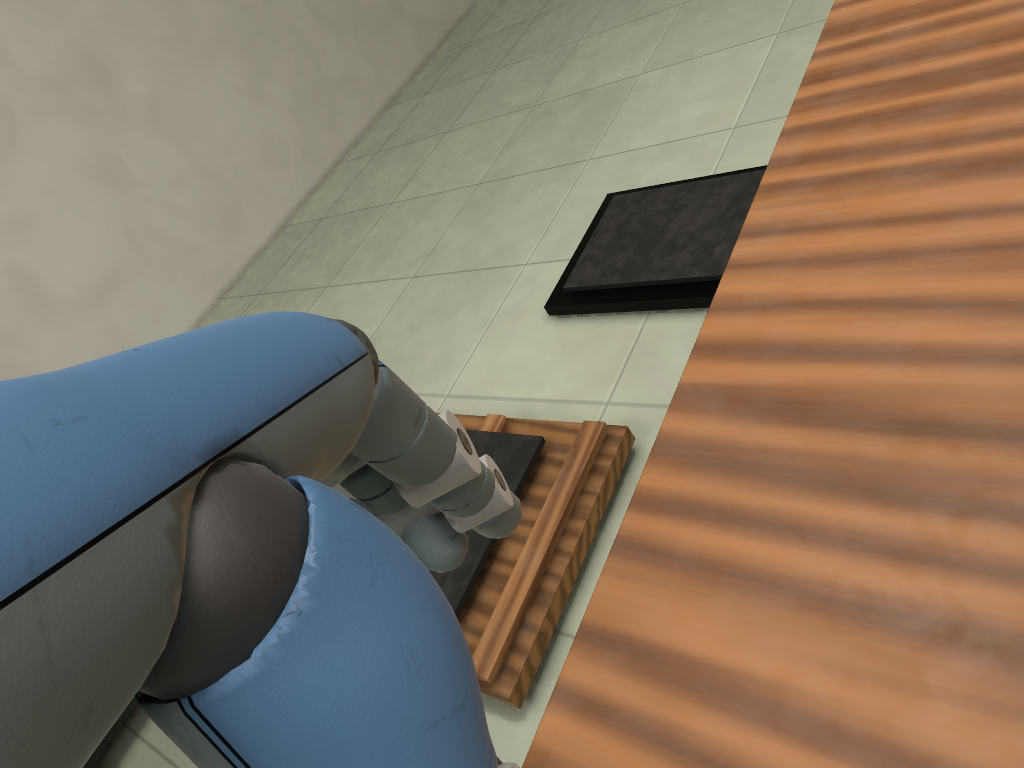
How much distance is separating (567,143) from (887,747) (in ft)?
9.592

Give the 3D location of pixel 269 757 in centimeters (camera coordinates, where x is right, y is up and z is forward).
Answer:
(-3.7, -5.7, 10.8)

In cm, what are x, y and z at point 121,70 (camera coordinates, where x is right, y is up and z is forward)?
(-194.8, 156.4, 354.6)

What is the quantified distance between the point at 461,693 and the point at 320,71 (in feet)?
16.016

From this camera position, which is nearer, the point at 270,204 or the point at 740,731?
the point at 740,731

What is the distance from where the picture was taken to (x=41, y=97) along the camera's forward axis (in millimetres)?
3287

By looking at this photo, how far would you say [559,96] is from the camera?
3.403 m

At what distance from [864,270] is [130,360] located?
567 millimetres

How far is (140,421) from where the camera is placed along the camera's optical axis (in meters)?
0.104

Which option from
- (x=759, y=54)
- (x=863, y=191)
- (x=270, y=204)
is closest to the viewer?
(x=863, y=191)

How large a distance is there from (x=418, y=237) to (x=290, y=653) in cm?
315.0

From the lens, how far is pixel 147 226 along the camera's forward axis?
3657mm

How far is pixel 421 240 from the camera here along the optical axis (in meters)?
3.119

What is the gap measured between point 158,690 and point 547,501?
149.5cm

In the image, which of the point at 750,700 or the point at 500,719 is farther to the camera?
the point at 500,719

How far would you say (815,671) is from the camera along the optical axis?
1.279 ft

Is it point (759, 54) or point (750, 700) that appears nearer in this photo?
point (750, 700)

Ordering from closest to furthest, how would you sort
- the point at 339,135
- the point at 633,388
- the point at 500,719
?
the point at 500,719, the point at 633,388, the point at 339,135

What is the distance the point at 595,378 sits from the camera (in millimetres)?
1949

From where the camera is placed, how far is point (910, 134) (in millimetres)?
640

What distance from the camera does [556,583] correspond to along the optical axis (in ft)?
4.804

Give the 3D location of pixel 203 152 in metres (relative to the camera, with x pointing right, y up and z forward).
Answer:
(-1.680, 1.260, 3.871)

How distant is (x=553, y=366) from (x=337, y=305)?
139.8 centimetres
